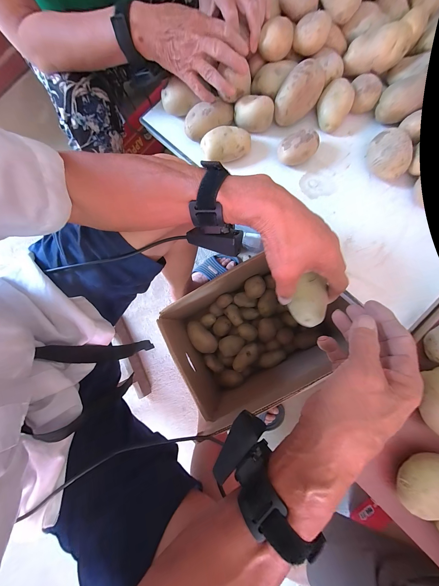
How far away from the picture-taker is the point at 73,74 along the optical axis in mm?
365

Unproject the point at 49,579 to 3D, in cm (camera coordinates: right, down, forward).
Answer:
(-47.7, 80.5, 61.3)

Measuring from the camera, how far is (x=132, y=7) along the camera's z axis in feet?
0.965

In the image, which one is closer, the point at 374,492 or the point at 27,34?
the point at 374,492

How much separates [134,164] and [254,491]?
33.1 cm

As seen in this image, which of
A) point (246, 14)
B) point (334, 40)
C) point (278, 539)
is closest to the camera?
point (278, 539)

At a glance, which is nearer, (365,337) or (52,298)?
(365,337)

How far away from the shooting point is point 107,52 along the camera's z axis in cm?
33.1

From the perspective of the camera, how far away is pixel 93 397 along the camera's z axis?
36.1 cm

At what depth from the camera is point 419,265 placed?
0.322 metres

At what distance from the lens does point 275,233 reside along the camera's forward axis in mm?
224

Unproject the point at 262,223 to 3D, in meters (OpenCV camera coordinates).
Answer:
(0.044, -0.071, 0.222)

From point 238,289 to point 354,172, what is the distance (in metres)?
0.435

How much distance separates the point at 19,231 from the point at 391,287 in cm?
46.7

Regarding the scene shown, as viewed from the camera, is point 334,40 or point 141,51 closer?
point 141,51

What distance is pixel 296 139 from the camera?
335mm

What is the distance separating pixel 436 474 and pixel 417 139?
440 millimetres

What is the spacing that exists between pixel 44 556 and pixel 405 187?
1.286m

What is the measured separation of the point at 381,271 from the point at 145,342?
0.483 m

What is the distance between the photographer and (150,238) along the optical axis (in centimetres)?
31.8

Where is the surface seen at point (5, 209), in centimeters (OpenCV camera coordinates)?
(-17.7, -6.9, 18.0)

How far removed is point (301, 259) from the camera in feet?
0.770

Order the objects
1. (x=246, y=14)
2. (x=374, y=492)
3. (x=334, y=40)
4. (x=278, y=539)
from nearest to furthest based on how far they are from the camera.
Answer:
(x=278, y=539)
(x=374, y=492)
(x=246, y=14)
(x=334, y=40)
